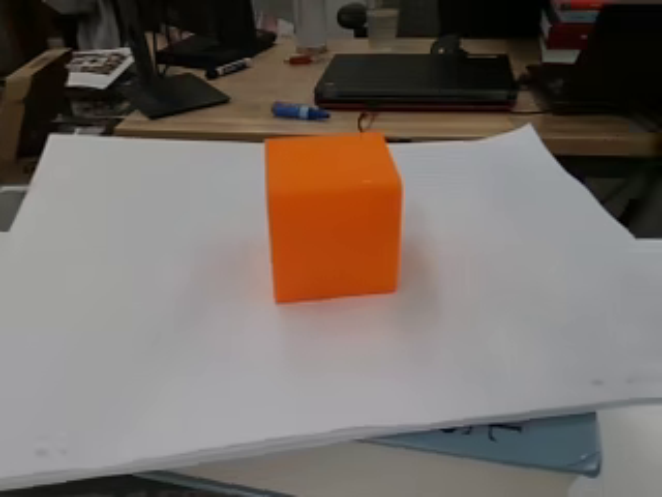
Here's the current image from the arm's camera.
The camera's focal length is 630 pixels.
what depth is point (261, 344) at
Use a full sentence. Point (261, 344) lies at roughly 23.2 cm from the camera.
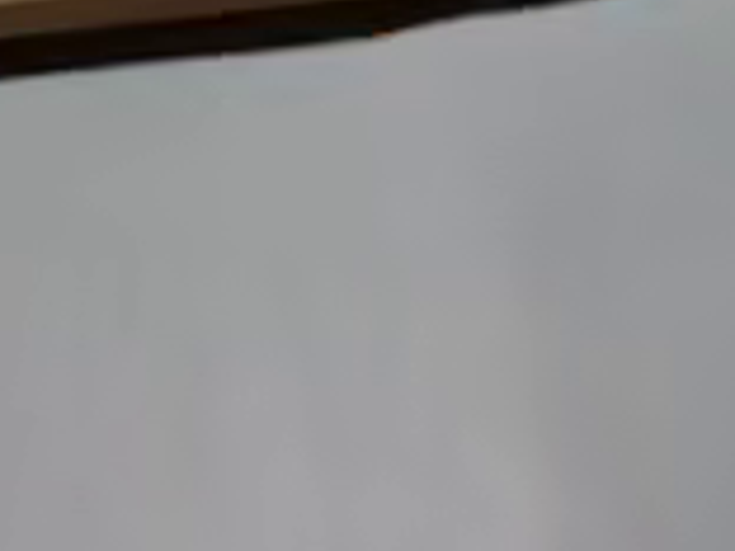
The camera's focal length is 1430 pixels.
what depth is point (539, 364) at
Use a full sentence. Point (539, 364) lies at roughly 23.5 cm from the camera.
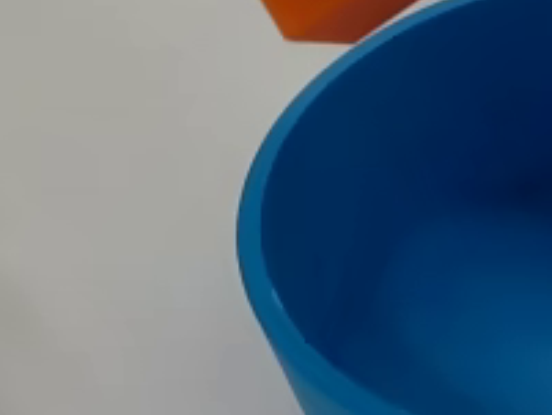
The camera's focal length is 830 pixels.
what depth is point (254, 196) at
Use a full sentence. Point (254, 196) lies at roughly 21.1 cm from the camera.
